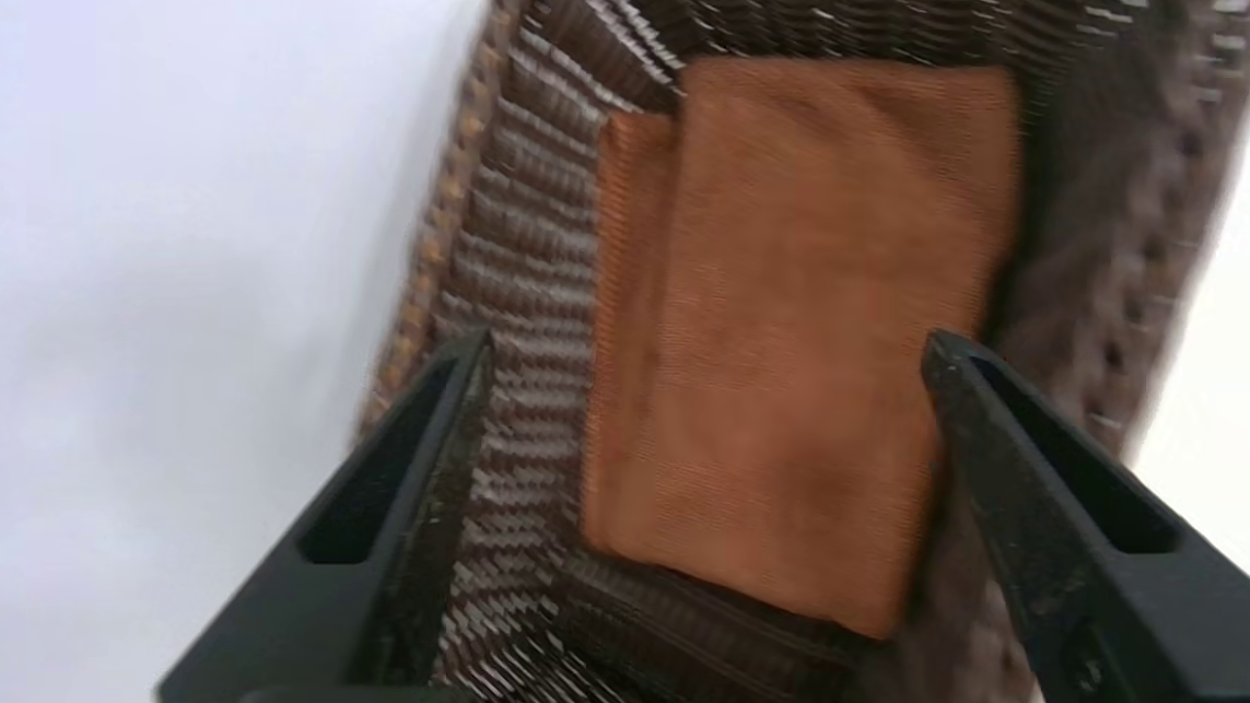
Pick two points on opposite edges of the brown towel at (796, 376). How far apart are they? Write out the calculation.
Physical size: about 18.1 cm
Edges: (784, 607), (814, 63)
Apparent size = sqrt((814 - 784)^2 + (607 - 63)^2) = 545 px
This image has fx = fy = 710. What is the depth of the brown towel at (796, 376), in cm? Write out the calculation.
Distance from the camera = focal length * physical size / apparent size = 710 * 18.1 / 545 = 23.6 cm
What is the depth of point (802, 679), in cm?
25.1
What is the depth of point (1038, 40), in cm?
18.7
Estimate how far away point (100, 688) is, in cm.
31.9
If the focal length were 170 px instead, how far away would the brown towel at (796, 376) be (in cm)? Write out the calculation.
Distance from the camera = focal length * physical size / apparent size = 170 * 18.1 / 545 = 5.6 cm
